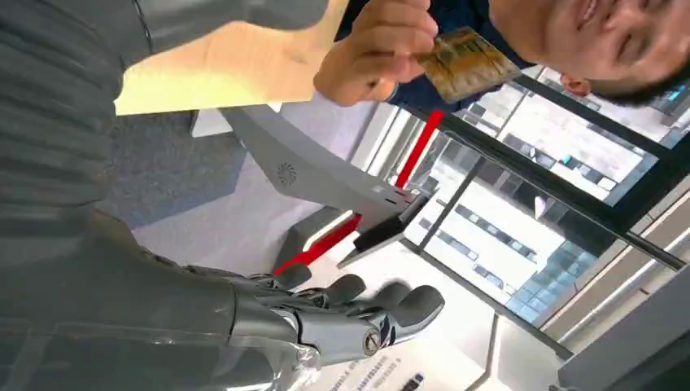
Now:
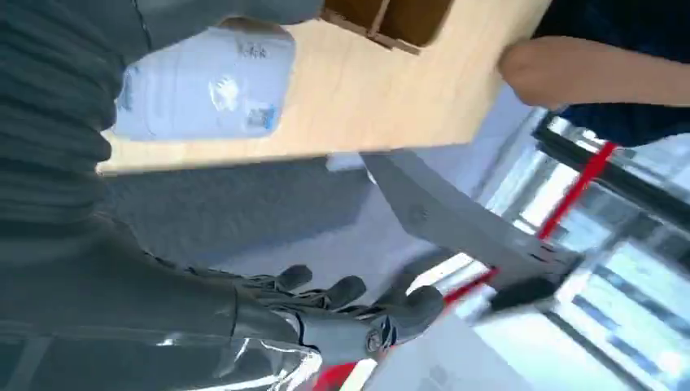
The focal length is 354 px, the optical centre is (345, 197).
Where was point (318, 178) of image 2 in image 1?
[188, 144]
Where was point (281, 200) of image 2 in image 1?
[146, 172]
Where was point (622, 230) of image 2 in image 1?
[472, 175]
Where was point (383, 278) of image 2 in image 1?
[272, 242]
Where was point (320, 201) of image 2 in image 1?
[192, 170]
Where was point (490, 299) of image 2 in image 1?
[354, 241]
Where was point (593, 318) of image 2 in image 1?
[455, 251]
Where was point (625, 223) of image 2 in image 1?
[472, 169]
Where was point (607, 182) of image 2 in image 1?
[459, 135]
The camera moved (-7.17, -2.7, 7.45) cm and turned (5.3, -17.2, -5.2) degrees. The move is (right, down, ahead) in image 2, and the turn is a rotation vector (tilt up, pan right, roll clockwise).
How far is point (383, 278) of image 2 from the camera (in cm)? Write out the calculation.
Same point in image 1: (272, 242)
Lens distortion: small
Without the rotation = (272, 242) rotated by (-5.3, 17.2, 5.2) degrees = (374, 273)
Parallax in x = 374 − 383 = -9 px, too small to triangulate
Depth ≈ 321.3 cm
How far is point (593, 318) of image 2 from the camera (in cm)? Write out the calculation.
Same point in image 1: (455, 251)
Lens distortion: small
Without the rotation = (455, 251) rotated by (-5.3, 17.2, 5.2) degrees = (584, 314)
Parallax in x = 584 − 593 = -9 px, too small to triangulate
Depth ≈ 348.0 cm
